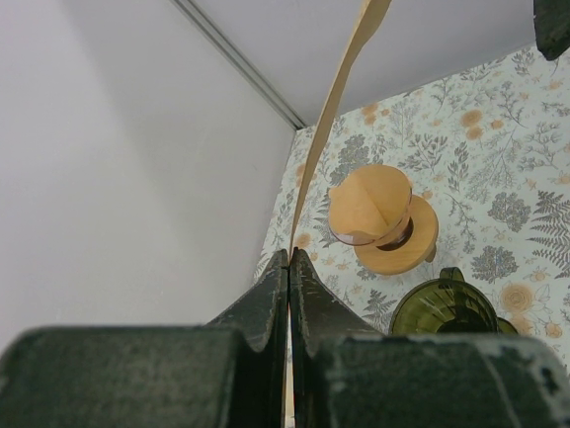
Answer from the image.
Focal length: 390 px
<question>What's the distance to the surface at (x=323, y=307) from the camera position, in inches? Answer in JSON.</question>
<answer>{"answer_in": 3.6}</answer>
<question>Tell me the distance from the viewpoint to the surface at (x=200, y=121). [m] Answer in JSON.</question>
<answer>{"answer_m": 0.850}</answer>
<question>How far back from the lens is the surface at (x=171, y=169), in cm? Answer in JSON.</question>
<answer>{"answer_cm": 77.4}</answer>
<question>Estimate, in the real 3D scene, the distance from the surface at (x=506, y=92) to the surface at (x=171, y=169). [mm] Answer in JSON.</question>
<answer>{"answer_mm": 652}</answer>
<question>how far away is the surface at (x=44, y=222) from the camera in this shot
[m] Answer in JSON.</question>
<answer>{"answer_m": 0.588}</answer>
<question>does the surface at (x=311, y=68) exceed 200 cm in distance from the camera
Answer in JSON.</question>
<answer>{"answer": false}</answer>
